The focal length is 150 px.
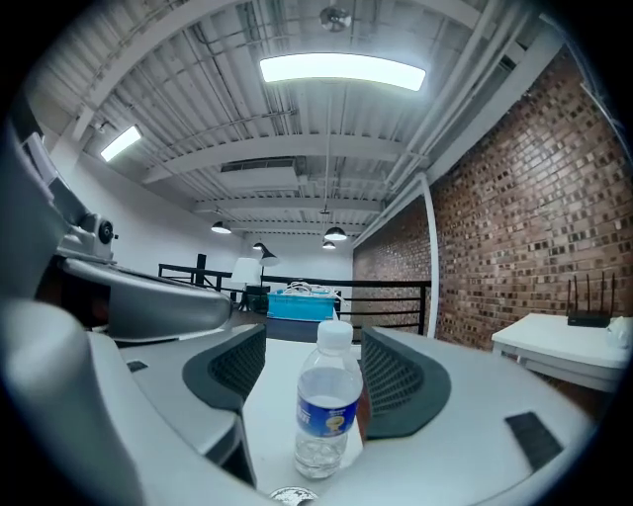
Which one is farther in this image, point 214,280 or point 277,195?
point 214,280

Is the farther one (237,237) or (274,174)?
(237,237)

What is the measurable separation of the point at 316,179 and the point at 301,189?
2.690ft

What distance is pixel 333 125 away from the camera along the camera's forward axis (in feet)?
5.23

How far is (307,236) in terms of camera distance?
543.9 cm

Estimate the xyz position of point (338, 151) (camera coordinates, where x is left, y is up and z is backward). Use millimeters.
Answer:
(-301, 1339, -1752)

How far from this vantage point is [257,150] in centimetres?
180.4

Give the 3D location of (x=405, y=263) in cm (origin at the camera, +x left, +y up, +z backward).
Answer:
(-160.0, -19.7, -245.4)

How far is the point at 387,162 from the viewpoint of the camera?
2127mm

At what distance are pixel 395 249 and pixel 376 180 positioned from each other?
1412mm

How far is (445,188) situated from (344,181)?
1788 mm

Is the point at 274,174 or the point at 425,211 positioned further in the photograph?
the point at 274,174

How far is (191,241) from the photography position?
11.599ft

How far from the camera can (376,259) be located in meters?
3.79

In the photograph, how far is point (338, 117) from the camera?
4.808ft

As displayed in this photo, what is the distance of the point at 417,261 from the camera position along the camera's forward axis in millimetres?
2092

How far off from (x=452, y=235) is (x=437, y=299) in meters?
0.78

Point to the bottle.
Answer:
(324, 416)
